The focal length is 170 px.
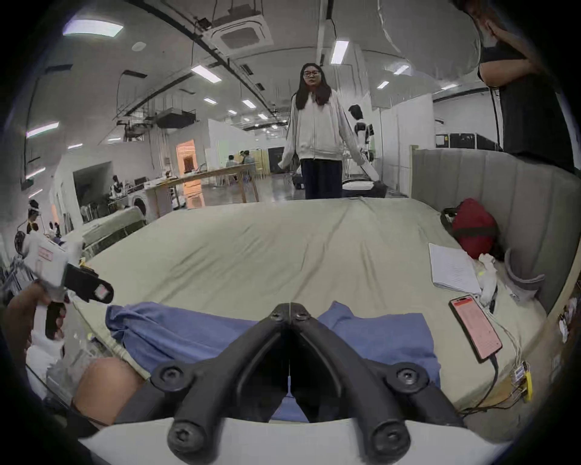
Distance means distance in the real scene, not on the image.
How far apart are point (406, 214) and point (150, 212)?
3.22 meters

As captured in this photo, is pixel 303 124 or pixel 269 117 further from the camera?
pixel 269 117

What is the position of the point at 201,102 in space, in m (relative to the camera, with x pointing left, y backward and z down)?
(4.044, -5.617, -5.880)

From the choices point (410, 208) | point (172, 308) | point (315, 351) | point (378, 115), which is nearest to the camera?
point (315, 351)

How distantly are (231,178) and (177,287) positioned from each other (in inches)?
277.70

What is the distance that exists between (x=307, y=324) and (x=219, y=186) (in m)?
7.49

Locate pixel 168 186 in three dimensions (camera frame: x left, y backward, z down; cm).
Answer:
(177.0, -202.3, -67.1)

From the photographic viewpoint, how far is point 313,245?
53.8 cm

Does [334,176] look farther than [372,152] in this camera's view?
No

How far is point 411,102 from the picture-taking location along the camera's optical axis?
70.91 inches

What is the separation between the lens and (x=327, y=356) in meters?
0.06

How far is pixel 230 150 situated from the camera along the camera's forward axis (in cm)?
690.5

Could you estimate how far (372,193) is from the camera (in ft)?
7.50

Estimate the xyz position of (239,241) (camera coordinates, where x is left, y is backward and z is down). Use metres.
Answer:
(0.189, -0.616, 0.032)

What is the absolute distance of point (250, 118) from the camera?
264.48 inches

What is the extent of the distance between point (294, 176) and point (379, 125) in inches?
96.75

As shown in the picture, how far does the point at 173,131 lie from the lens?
5.71 meters

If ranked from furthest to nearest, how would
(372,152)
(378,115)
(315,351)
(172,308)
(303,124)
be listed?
(378,115)
(372,152)
(303,124)
(172,308)
(315,351)

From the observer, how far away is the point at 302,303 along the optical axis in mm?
325

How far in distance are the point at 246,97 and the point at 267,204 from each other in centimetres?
749.4

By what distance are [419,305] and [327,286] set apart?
0.21m

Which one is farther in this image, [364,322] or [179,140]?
[179,140]

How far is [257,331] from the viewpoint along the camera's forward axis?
76mm
